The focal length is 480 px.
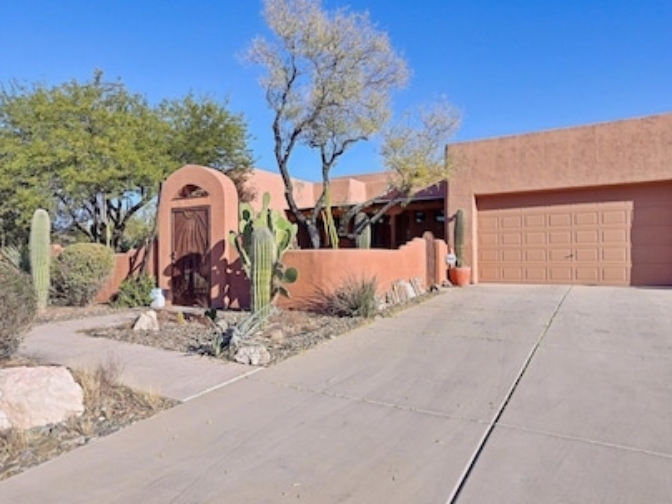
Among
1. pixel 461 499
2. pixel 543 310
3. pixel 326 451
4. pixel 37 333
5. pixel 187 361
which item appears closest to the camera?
pixel 461 499

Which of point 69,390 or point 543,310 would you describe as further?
point 543,310

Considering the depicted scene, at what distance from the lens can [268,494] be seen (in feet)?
9.71

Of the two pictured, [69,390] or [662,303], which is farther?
[662,303]

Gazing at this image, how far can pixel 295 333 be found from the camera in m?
7.97

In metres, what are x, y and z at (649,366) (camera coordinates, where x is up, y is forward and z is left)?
(-1.37, 5.77, -3.74)

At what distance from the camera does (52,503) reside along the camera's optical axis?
2.90 m

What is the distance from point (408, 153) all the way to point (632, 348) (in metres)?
11.8

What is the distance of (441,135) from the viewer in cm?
1796

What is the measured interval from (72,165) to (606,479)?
1713cm

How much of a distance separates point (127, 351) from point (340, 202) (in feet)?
52.1

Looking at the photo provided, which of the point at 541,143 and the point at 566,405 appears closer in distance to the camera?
the point at 566,405

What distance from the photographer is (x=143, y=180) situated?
17317 millimetres

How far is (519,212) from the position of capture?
16206mm

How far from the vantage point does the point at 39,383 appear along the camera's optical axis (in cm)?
425

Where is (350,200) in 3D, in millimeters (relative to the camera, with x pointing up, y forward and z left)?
(2331, 21657, -601)

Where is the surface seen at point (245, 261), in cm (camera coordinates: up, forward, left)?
(-20, 929, 179)

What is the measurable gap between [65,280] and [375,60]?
12182mm

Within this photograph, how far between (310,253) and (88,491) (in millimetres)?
7307

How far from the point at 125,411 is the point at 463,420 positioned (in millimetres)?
3092

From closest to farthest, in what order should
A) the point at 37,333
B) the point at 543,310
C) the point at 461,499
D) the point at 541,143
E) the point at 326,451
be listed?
the point at 461,499 → the point at 326,451 → the point at 37,333 → the point at 543,310 → the point at 541,143

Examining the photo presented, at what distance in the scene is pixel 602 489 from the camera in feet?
9.87

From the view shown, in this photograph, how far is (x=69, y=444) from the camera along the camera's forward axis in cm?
374
